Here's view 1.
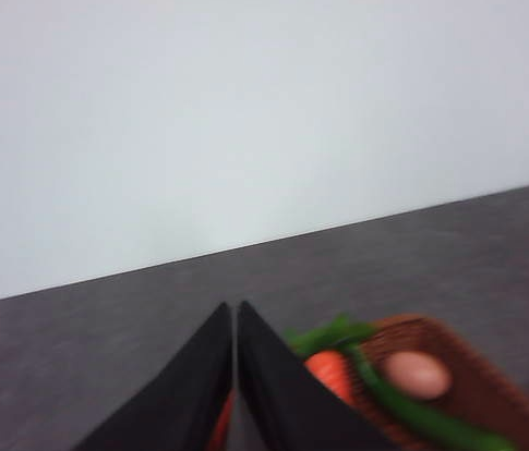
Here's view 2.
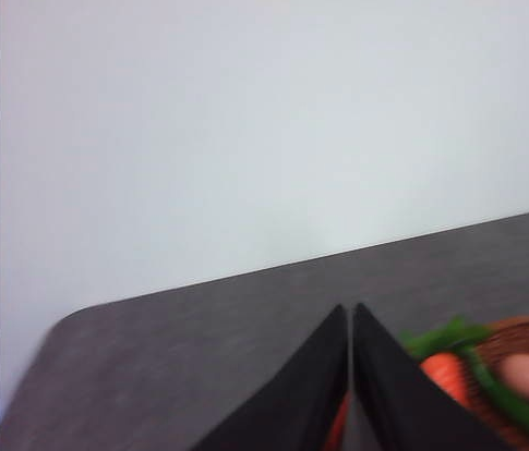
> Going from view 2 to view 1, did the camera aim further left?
no
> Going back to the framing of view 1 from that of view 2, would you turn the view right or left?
right
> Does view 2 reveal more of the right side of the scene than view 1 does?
no
